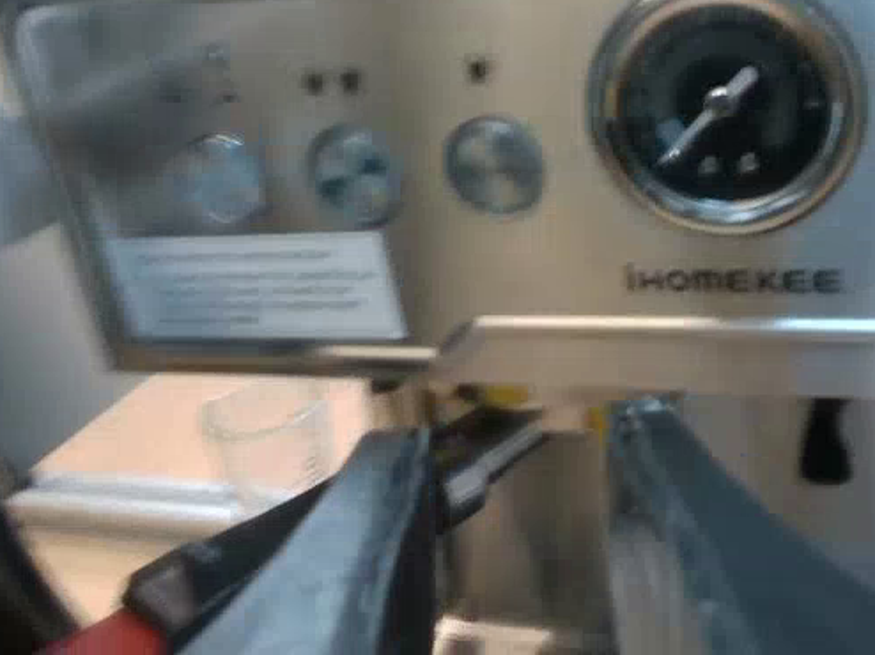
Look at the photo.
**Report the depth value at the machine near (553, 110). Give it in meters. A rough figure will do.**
0.20 m

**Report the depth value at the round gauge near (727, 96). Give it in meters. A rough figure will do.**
0.19 m

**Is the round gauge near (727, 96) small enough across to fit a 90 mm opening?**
Yep

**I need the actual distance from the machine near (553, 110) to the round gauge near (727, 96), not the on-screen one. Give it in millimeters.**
32 mm

